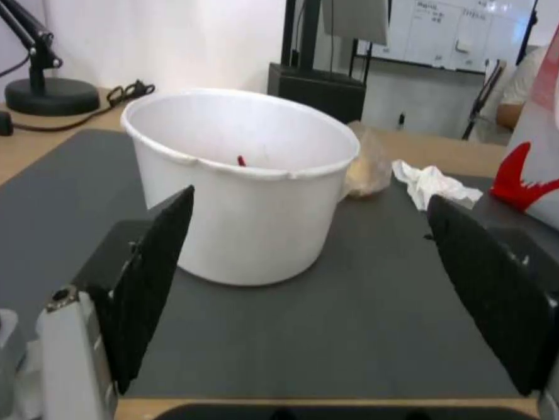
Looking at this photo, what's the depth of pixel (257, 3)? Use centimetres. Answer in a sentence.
In camera coordinates, pixel (257, 3) has a depth of 72.0 cm.

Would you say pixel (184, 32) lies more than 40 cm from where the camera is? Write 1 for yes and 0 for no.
1

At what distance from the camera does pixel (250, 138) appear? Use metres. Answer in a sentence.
The estimated depth of pixel (250, 138) from the camera is 0.418 m.

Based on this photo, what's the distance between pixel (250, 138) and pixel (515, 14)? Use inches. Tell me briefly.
Straight-line distance, pixel (250, 138) to pixel (515, 14): 135.6 in.

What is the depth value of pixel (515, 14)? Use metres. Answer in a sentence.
The camera sees pixel (515, 14) at a depth of 2.711 m.

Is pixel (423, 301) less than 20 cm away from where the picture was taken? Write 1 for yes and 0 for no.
0

